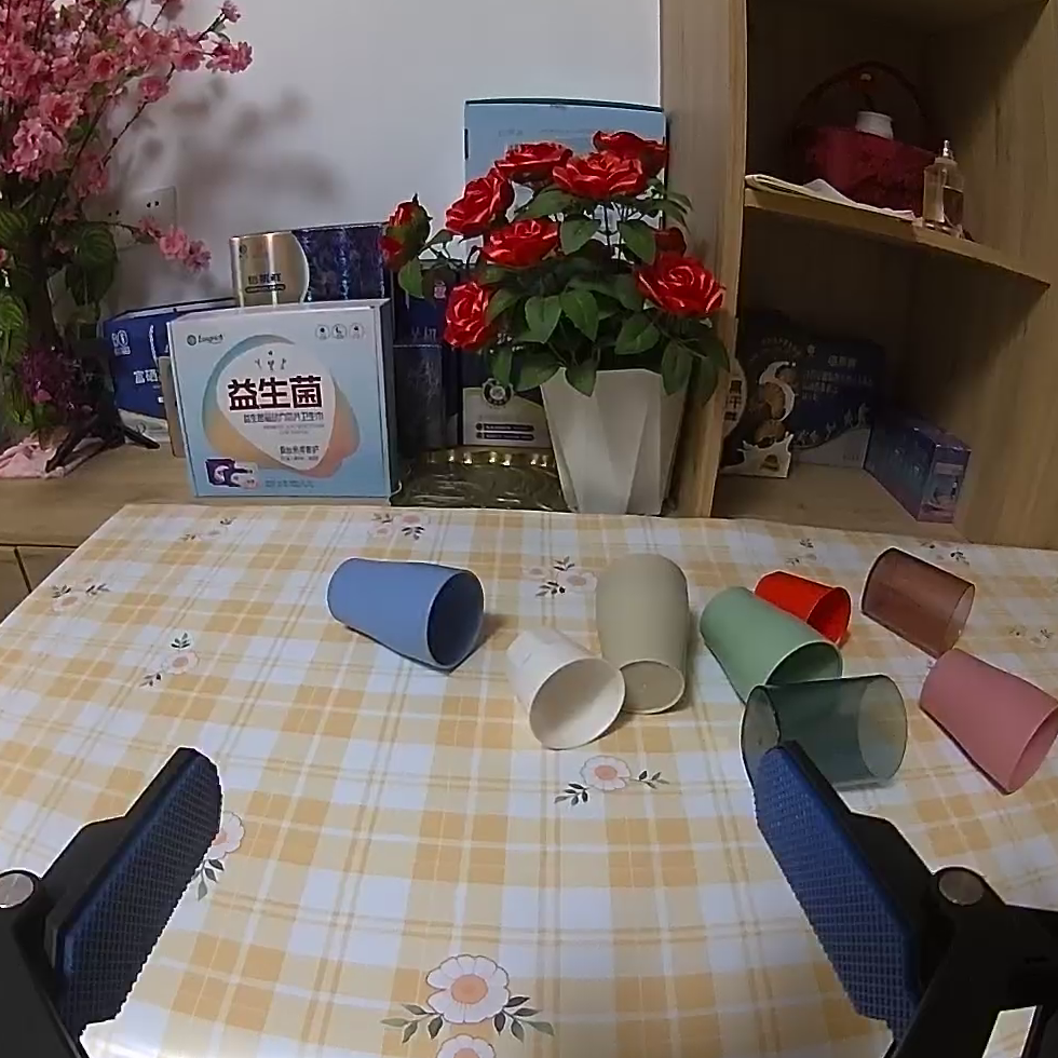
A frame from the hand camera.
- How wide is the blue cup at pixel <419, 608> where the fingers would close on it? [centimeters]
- 6.4 centimeters
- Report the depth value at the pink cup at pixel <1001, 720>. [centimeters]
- 33.6 centimeters
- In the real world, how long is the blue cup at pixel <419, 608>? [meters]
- 0.120 meters
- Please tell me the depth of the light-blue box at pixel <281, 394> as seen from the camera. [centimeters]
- 75.4 centimeters
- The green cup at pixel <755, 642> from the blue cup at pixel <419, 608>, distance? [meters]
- 0.229 meters
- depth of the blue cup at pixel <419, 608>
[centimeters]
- 44.7 centimeters
